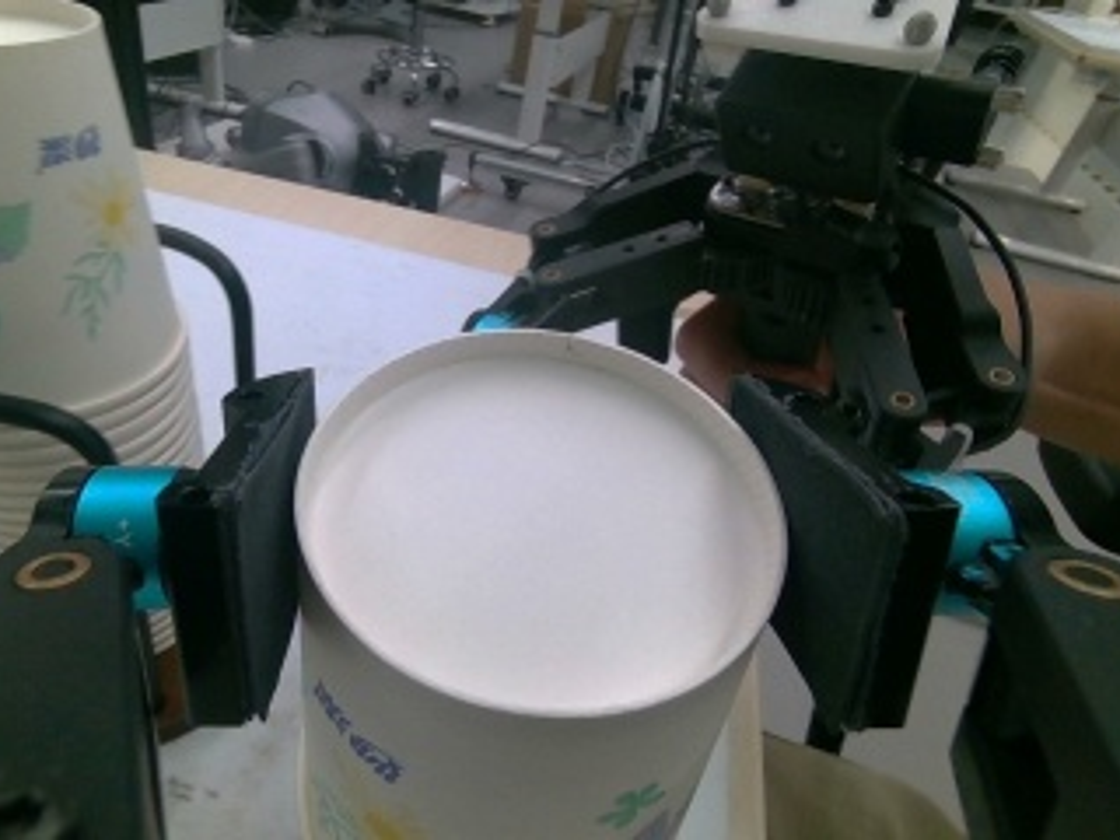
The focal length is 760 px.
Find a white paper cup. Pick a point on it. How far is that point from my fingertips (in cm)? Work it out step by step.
Where the fingertips would meet: at (516, 470), depth ≈ 11.4 cm
White paper cup: at (540, 530), depth ≈ 8.5 cm
Ahead = object depth - fingertip depth = 8.5 - 11.4 = -2.9 cm
Right of the fingertips ≈ 0.0 cm
Down from the fingertips ≈ 0.5 cm
Straight-line distance = sqrt(ahead^2 + right^2 + down^2) = sqrt((-2.9)^2 + 0.0^2 + 0.5^2) = 2.9 cm
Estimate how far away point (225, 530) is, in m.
0.073
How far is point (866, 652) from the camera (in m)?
0.075
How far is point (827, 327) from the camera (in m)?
0.196
